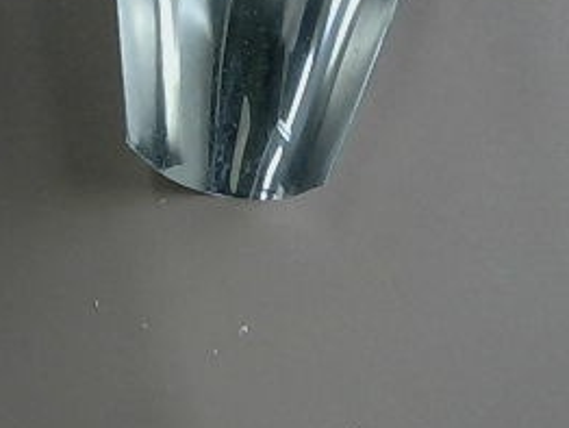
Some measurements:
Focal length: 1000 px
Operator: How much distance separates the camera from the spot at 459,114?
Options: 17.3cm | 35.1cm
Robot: 35.1cm
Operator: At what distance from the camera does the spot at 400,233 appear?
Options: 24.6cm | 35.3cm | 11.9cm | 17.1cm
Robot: 35.3cm
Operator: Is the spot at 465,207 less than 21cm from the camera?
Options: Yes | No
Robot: No
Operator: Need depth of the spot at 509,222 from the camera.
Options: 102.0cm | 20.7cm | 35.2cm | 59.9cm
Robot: 35.2cm
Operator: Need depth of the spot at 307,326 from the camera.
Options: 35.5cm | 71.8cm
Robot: 35.5cm
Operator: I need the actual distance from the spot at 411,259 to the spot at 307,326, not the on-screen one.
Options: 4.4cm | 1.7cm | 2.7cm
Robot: 4.4cm
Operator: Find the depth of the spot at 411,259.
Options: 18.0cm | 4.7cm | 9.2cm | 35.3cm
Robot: 35.3cm
